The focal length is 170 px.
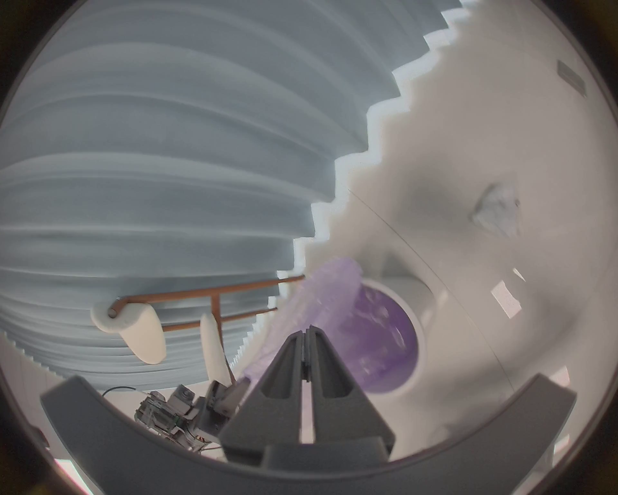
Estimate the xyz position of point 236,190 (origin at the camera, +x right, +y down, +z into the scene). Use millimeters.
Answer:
(-208, -166, 446)

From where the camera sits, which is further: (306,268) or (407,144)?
(306,268)

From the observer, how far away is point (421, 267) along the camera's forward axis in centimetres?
37.7

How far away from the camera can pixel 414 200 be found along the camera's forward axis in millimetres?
382

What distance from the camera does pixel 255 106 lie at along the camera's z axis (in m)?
0.296

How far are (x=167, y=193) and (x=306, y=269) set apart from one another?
58.6cm

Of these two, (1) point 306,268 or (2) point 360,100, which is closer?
(2) point 360,100

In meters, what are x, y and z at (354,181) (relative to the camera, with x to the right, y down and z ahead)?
(0.156, -0.223, 0.527)

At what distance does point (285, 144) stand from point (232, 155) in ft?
0.498

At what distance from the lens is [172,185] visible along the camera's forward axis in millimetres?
335

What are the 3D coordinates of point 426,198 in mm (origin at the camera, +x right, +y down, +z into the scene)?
(299, -125, 354)

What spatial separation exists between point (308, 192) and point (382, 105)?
0.382m

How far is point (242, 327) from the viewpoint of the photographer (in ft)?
3.432

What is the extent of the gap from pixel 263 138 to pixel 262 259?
0.433 m

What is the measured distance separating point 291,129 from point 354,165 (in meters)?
0.246

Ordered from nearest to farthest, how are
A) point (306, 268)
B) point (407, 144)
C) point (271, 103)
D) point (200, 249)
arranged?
point (271, 103) < point (407, 144) < point (200, 249) < point (306, 268)

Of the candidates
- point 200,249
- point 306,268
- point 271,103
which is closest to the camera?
point 271,103

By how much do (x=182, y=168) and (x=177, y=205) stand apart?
112 mm

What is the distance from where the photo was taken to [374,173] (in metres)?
0.466

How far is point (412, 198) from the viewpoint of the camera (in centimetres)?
38.4

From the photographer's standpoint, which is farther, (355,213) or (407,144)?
(355,213)

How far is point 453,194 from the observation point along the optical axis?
302mm

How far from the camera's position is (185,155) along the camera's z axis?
0.858 ft
